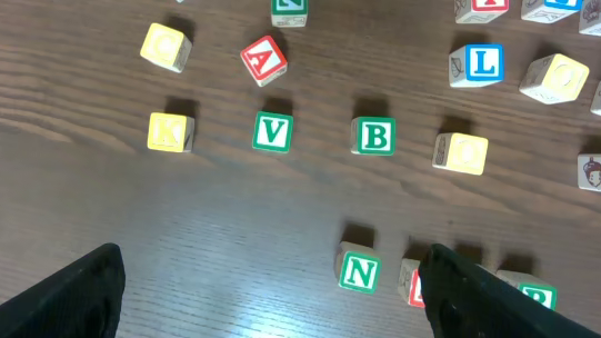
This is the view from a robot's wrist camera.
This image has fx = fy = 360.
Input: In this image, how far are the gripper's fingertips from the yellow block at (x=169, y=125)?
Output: 22.1 cm
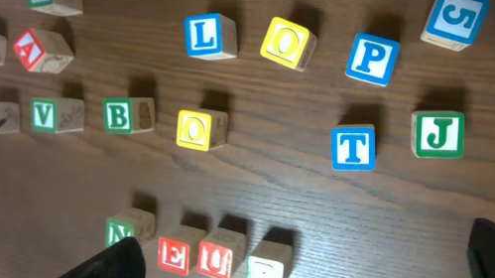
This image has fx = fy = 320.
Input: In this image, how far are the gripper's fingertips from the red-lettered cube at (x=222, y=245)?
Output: 19.0 cm
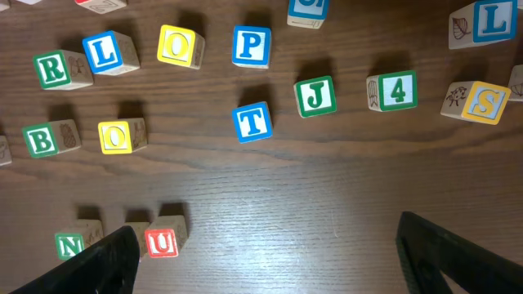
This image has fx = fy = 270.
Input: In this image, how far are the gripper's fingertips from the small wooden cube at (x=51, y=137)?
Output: 24.9 cm
